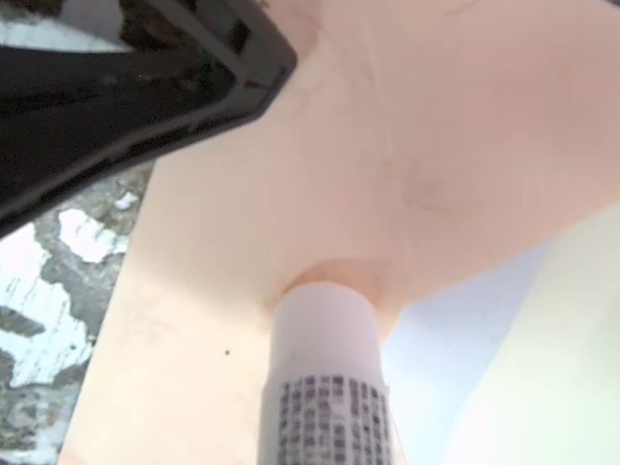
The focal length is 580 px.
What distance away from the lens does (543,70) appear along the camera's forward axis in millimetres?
115

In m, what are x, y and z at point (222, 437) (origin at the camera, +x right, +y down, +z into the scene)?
(-0.021, 0.046, 0.146)

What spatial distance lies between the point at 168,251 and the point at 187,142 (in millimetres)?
34

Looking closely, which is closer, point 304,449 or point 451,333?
point 304,449

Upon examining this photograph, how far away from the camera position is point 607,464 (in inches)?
6.45

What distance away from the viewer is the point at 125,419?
141 millimetres

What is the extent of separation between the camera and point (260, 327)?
5.28 inches

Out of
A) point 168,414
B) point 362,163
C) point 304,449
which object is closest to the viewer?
point 304,449

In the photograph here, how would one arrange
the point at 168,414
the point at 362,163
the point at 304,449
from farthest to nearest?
the point at 168,414 → the point at 362,163 → the point at 304,449

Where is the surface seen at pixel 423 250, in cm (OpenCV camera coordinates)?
(2.5, 0.3, 12.9)

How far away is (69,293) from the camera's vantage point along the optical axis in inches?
4.96

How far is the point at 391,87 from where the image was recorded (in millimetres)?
113

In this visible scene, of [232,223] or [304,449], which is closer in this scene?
[304,449]

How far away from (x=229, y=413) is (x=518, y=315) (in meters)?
0.07

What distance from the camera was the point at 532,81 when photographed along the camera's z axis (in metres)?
0.12

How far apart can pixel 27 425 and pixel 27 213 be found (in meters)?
0.08

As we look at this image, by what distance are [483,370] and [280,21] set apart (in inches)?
3.60

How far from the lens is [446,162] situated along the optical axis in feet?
0.40

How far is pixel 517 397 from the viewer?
149 millimetres

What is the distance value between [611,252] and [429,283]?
4.4 cm

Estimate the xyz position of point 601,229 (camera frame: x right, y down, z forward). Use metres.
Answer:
(0.067, -0.001, 0.131)

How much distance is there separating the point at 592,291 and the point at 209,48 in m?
0.11
